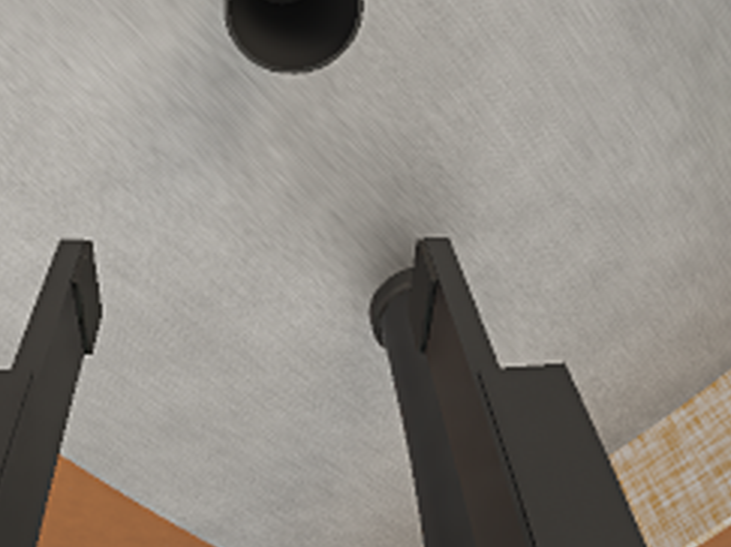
- Along the viewing direction, how far away is the surface at column 570, row 55? (in inches) Tell me briefly.
- It's 21.2 in away.
- Could you estimate how far the cup near column 293, row 4 is from the camera? (in inches) Tell me briefly.
- Around 18.6 in.
- Which sits further from the lens, the surface at column 627, row 467 or the surface at column 413, row 359? Tell me briefly.
- It's the surface at column 627, row 467.
- How far do you reckon the surface at column 236, row 199 is from the cup near column 293, row 4? (in inches) Tell me briefly.
- Around 6.4 in, point to point.
- What distance separates the surface at column 287, row 139 from the camera? (in inches) Tell me briefly.
- Approximately 21.3 in.
- What depth does the camera see the surface at column 73, row 223 at? (in inches) Tell me briefly.
- Looks like 21.8 in.
